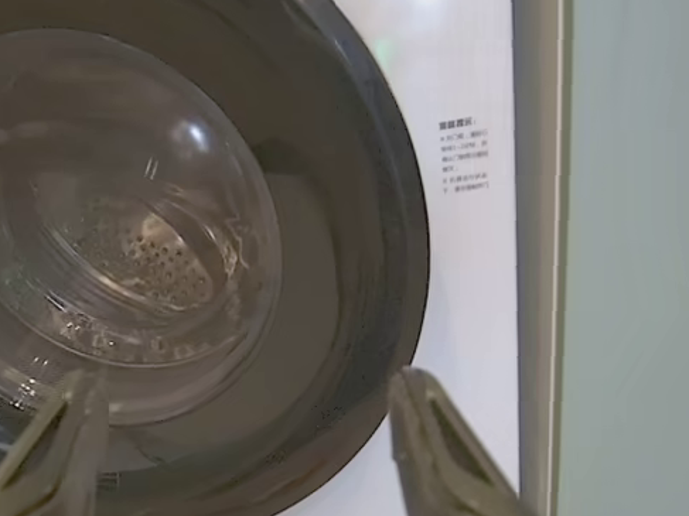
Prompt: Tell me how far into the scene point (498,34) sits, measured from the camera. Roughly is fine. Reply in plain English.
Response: 0.45 meters.

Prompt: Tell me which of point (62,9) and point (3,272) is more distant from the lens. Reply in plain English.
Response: Point (3,272) sits farther back.

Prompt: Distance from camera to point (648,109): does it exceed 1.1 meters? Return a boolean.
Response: false

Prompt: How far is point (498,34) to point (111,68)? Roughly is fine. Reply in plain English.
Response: That's roughly 0.25 meters.

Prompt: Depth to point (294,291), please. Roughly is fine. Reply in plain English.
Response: Roughly 0.49 meters from the viewpoint.

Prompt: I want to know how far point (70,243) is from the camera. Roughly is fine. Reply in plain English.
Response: Around 0.51 meters.

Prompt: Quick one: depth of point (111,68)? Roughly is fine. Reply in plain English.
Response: About 0.45 meters from the camera.

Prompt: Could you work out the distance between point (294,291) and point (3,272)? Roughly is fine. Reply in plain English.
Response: They're about 0.24 meters apart.

